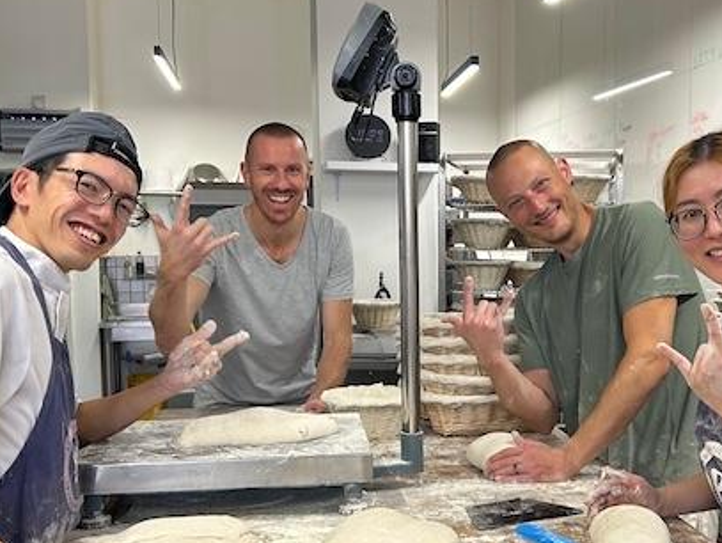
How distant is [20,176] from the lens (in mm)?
1600

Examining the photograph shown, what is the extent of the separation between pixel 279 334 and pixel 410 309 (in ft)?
3.53

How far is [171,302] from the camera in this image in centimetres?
219

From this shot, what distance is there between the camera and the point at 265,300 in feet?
9.63

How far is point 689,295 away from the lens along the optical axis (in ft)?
6.77

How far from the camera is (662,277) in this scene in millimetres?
2019

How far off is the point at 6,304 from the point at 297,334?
1581 millimetres

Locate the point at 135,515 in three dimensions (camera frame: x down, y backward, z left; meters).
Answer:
(0.50, -1.84, 0.46)

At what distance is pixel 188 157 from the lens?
25.0 feet

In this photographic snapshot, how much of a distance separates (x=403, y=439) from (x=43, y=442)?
2.53 feet

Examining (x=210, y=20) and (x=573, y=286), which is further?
(x=210, y=20)

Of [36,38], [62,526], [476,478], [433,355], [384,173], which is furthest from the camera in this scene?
[36,38]

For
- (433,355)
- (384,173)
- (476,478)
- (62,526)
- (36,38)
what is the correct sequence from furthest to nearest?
(36,38)
(384,173)
(433,355)
(476,478)
(62,526)

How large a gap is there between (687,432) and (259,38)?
20.6ft

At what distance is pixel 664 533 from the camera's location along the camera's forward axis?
143 cm

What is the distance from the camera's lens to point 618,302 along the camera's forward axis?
2.13m

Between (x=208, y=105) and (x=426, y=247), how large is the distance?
3.52 m

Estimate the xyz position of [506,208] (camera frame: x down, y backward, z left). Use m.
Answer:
(-0.16, -2.23, -0.37)

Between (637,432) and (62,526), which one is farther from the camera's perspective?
(637,432)

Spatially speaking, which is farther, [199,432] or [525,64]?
[525,64]

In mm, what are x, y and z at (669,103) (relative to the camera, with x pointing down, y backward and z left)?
(-936, -4872, -1725)

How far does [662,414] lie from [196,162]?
600cm

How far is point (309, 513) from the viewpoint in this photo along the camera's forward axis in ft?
5.85
